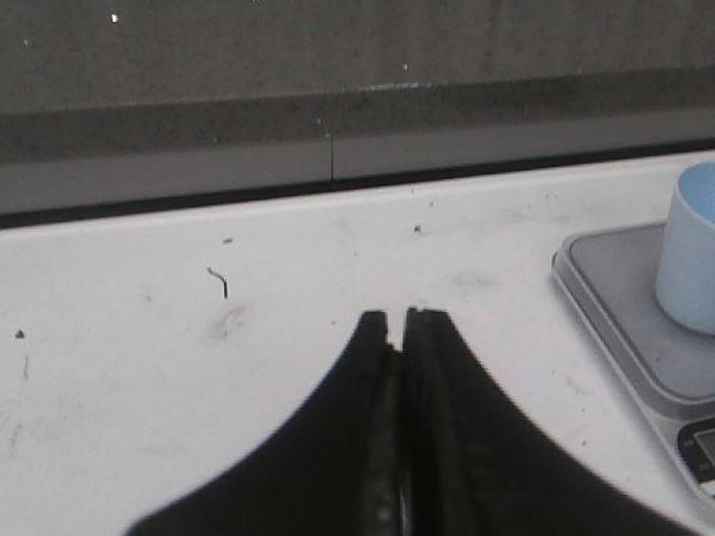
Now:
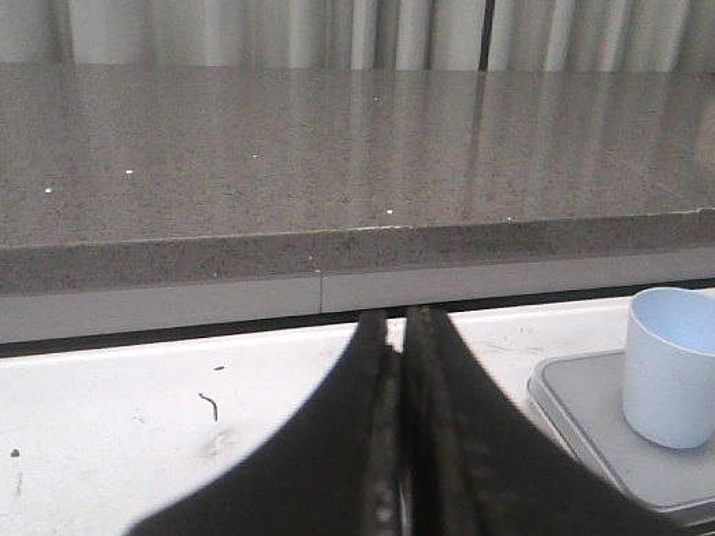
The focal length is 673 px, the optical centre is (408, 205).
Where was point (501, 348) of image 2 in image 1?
[524, 217]
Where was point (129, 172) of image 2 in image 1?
[115, 19]
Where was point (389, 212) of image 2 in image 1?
[405, 67]
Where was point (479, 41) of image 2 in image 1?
out of view
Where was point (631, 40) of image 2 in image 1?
out of view
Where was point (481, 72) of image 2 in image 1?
out of view
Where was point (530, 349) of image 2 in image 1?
[556, 219]
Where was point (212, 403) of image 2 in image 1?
[222, 279]
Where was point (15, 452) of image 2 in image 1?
[20, 334]
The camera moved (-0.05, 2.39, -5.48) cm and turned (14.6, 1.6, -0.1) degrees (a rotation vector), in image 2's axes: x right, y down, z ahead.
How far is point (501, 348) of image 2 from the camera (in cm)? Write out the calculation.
In image 1: (524, 217)
Lens distortion: small
Without the rotation = (524, 217) rotated by (-14.6, -1.6, 0.1) degrees = (509, 393)
Shift in y = 393 − 348 = 45 px
Pixels from centre = 393 − 205 = 188 px
Depth = (focal length × move down − pixels from centre × move ahead) / shift = (673 × 2.39 − 188 × (-5.48)) / 45 = (1608.47 − (-1030.24)) / 45 = 2638.71 / 45 = 58.6 cm
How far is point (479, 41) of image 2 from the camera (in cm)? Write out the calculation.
In image 1: out of view, so can't triangulate
Depth by eye ≈ 122.0 cm
